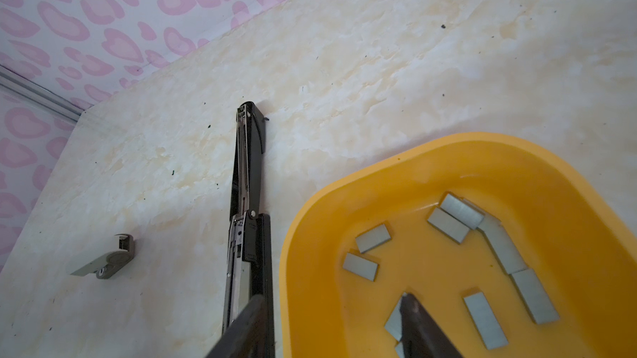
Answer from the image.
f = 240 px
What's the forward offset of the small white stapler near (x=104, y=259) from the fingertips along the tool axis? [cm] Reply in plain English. The gripper's remaining advance to be level with the small white stapler near (x=104, y=259) is 15.8 cm.
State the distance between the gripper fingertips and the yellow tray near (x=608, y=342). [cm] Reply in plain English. From the end effector fingertips to the yellow tray near (x=608, y=342) it is 14.5 cm.
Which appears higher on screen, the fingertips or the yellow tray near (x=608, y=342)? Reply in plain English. In the 2D image, the fingertips appear higher than the yellow tray near (x=608, y=342).
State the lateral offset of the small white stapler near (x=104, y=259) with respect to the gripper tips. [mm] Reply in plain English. The horizontal offset in the image from the tool tip to the small white stapler near (x=104, y=259) is 276 mm left.
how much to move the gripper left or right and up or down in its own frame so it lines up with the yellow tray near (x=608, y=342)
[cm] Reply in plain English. The in-plane displacement from the gripper axis to the yellow tray near (x=608, y=342) amounts to 14.0 cm right and 3.8 cm down.
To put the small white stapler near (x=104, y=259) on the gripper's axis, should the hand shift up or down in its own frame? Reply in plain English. In the tool frame, pointing straight at the small white stapler near (x=104, y=259) requires the gripper to move down.
